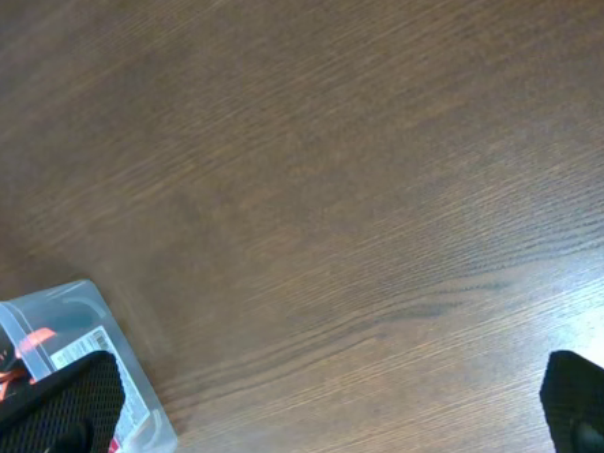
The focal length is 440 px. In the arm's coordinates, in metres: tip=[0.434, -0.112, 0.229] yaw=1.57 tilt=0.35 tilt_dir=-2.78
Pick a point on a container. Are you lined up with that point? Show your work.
Container: at (17, 314)
Going straight down, the gripper lands at: (368, 224)
Gap right in the image ≈ -0.211 m
Gap up in the image ≈ -0.049 m
Image right, in the arm's axes = (cos(yaw), sin(yaw)) = (cos(1.57), sin(1.57)) = (0.001, 1.000)
Image up, in the arm's axes = (-sin(yaw), cos(yaw)) = (-1.000, 0.001)
Move = gap right × image right + gap up × image up = -0.211 × (0.001, 1.000) + (-0.049) × (-1.000, 0.001) = (0.049, -0.211) m
Goal = tip + move = (0.434, -0.112) + (0.049, -0.211) = (0.483, -0.323) m
Length of the move = √(0.049² + (-0.211)²) = 0.217 m
Lined up (within 0.02 m)? 0.217 ≥ 0.02, so no
